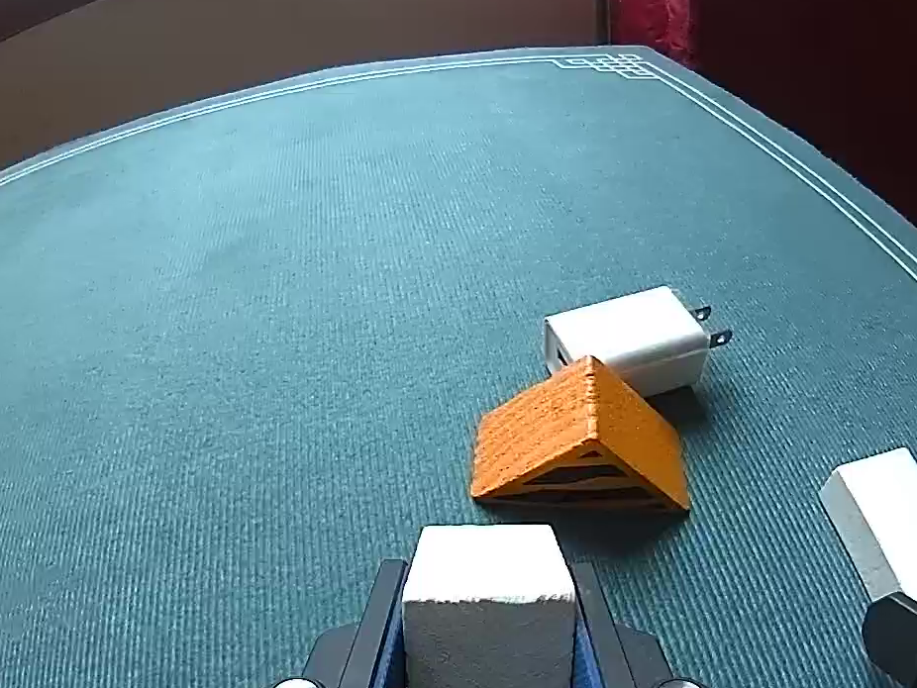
Which edge of the image, left or right, should be trimmed inward to remove the white plug charger while keeping the long block at [902, 530]?
[A] left [B] right
[A] left
Using column numbers that increase to the right, is the column of the short white foam block at [489, 669] the bigger number compared with the long block at [902, 530]?
[A] no [B] yes
[A] no
A helper must lay a rope straight from the camera to one object. Which requires the longest rope, the white plug charger or the short white foam block at [489, 669]?
[A] the white plug charger [B] the short white foam block
[A] the white plug charger
If a point cloud filter discards everything nearer than a cutoff distance, which of the short white foam block at [489, 669] or the white plug charger could survive while the other is cut?
[A] the short white foam block [B] the white plug charger
[B] the white plug charger
Which direction, right or left from the camera's perspective, does the short white foam block at [489, 669] travel if someone pushes it directly away from the white plug charger?
[A] left [B] right
[A] left
In a coordinate system for this image where y increases upward, would the orange wedge get a higher y value than the white plug charger?
[A] no [B] yes
[A] no
